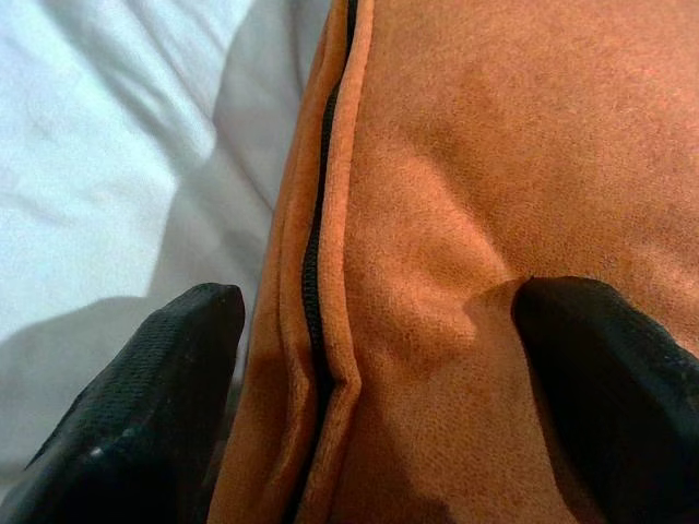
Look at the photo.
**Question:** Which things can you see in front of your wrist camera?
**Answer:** An orange cushion-like item with a dark zipper, a white sheet, and two black gripper fingers

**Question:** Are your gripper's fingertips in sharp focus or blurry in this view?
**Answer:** Somewhat blurry

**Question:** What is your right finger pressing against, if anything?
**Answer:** Soft orange fabric

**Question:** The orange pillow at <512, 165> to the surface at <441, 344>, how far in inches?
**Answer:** 1.8 in

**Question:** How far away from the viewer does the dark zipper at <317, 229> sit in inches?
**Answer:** 3.6 in

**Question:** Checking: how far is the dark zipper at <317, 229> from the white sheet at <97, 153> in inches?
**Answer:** 3.0 in

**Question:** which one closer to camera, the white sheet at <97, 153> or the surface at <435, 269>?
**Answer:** the surface at <435, 269>

